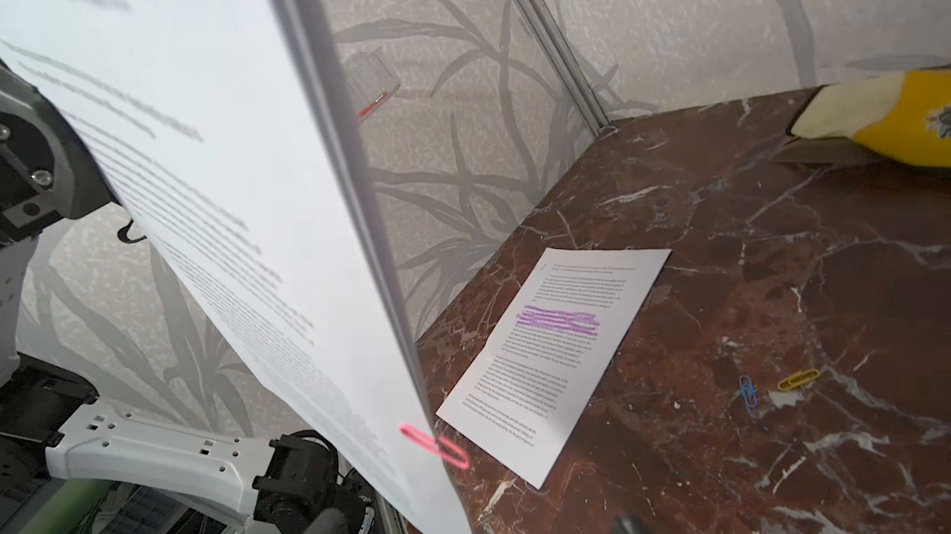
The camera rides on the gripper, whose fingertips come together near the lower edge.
(1) what sideways move puts the gripper in line with the pink paperclip? I need it in cm. Format: JSON Count right as positive.
Solution: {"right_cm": -1.5}
(2) Say the depth of the pink paperclip. I need it in cm. Format: JSON
Solution: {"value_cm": 11.6}
